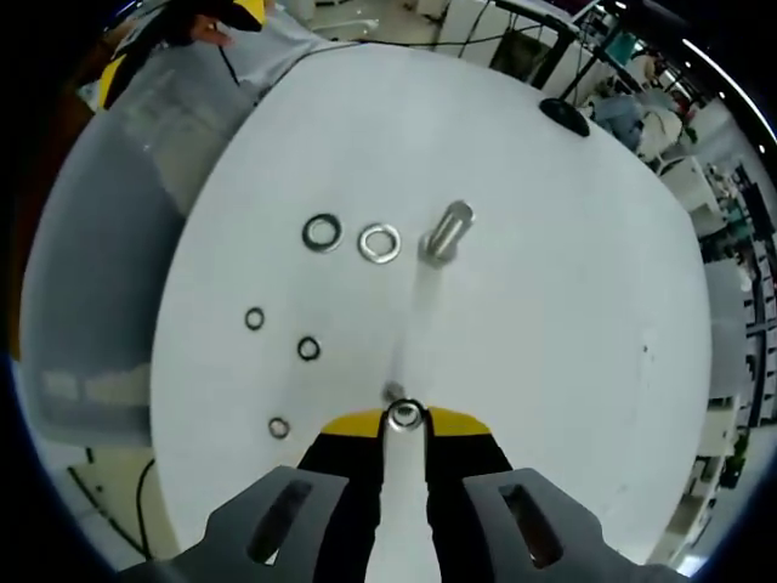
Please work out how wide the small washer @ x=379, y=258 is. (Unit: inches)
1.4 inches
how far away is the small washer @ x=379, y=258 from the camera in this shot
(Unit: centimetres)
20.8 centimetres
